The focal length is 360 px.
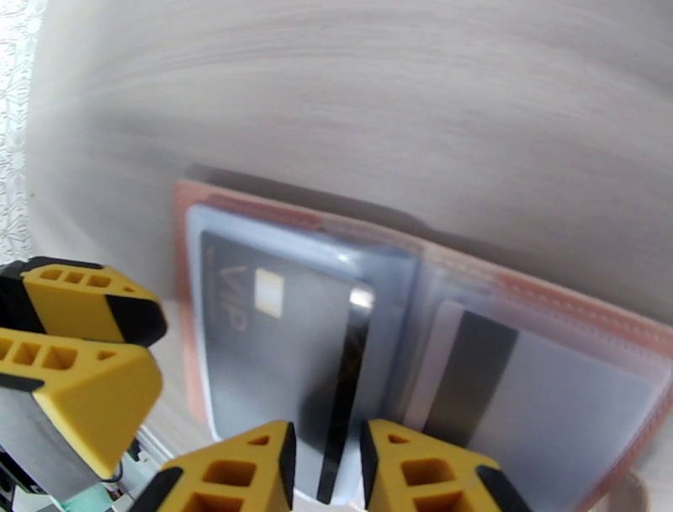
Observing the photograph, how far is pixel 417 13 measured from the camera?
6.1 centimetres

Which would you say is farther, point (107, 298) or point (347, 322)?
point (107, 298)

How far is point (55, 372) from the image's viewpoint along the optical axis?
0.207 ft

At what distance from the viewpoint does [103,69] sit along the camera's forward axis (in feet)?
0.46

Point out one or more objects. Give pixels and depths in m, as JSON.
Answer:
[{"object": "VIP card", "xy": [269, 337], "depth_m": 0.088}]

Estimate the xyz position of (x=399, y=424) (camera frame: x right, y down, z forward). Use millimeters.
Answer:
(17, 44, 87)

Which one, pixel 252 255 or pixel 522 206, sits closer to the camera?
pixel 522 206

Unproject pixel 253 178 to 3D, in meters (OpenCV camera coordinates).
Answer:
(-0.023, -0.023, 0.097)

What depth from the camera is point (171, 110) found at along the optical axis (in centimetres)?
11.1

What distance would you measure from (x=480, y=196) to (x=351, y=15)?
0.05 m

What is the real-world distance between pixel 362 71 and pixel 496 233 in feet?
0.15

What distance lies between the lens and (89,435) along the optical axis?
0.07 meters

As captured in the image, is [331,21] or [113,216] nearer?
[331,21]

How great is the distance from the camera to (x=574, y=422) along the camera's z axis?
61 millimetres

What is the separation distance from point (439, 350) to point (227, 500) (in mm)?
56

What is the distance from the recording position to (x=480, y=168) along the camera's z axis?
0.07 metres

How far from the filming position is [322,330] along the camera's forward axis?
0.256 ft
